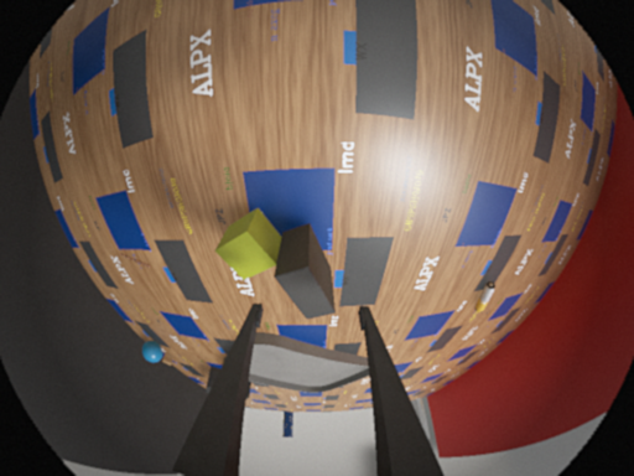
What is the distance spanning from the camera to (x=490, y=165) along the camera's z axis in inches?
5.97

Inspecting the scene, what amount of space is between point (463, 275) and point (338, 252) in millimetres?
190

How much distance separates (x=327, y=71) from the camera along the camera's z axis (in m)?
0.116

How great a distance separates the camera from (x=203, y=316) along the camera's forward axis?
0.284 metres

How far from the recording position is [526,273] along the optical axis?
10.08 inches

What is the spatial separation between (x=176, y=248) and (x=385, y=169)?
0.233m

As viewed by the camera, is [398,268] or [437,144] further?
[398,268]

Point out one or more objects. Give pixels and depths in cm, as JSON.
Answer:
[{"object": "battery", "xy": [484, 296], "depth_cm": 25.6}, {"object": "box", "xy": [302, 274], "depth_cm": 14.6}, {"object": "cube", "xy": [250, 244], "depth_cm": 15.6}, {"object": "ball", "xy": [152, 351], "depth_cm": 34.2}, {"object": "tray", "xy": [301, 367], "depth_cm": 39.2}]

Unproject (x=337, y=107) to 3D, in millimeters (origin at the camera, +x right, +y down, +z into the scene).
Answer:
(15, -95, 133)

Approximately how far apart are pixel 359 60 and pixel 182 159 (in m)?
0.163

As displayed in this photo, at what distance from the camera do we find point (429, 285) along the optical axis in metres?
0.248

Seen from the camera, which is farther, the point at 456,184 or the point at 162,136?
the point at 456,184

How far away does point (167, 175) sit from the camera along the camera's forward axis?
6.13 inches

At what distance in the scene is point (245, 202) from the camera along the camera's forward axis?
17.6 centimetres

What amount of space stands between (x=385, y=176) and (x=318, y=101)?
0.267ft

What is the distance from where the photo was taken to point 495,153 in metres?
0.143

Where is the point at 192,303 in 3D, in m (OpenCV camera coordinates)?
(-0.185, 0.096, 0.264)

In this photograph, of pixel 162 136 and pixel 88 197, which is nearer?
pixel 162 136
